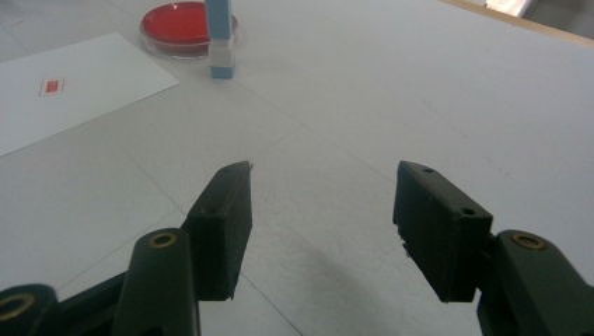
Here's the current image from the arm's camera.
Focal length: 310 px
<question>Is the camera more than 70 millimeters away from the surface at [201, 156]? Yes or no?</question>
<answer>Yes.</answer>
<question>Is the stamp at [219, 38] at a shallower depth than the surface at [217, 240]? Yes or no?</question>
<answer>No.</answer>
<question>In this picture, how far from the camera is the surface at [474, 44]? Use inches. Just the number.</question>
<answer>11.6</answer>
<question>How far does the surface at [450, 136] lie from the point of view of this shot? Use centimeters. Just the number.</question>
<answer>20.1</answer>
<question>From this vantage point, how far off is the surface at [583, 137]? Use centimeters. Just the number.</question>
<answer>21.1</answer>
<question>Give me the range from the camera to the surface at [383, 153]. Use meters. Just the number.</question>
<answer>0.186</answer>
